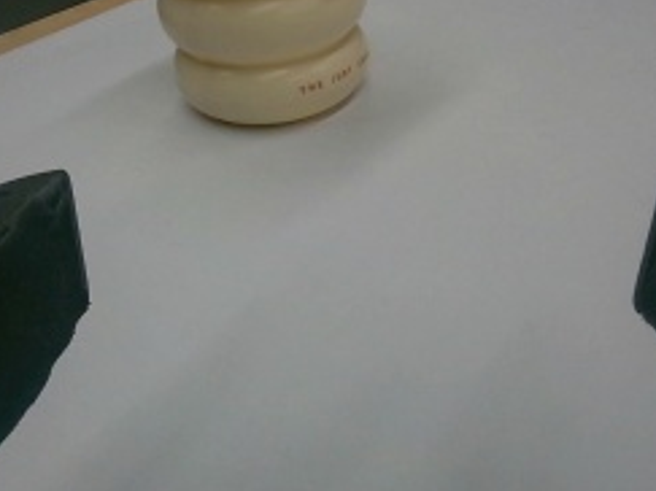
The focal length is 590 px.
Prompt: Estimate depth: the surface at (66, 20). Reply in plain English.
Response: The camera's distance to the surface at (66, 20) comes out to 48.6 cm.

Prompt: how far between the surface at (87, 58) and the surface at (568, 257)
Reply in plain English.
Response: The estimated distance from the surface at (568, 257) to the surface at (87, 58) is 33.0 cm.

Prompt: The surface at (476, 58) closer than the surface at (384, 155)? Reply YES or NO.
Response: NO.

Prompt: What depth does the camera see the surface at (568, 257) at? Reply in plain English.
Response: The depth at the surface at (568, 257) is 21.3 cm.

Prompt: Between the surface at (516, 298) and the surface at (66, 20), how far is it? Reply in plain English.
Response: The estimated distance from the surface at (516, 298) to the surface at (66, 20) is 45.6 cm.

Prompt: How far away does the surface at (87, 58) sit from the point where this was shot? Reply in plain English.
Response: The camera's distance to the surface at (87, 58) comes out to 38.6 cm.

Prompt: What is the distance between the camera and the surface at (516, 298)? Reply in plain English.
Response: Judging by eye, the surface at (516, 298) is 20.0 cm from the camera.

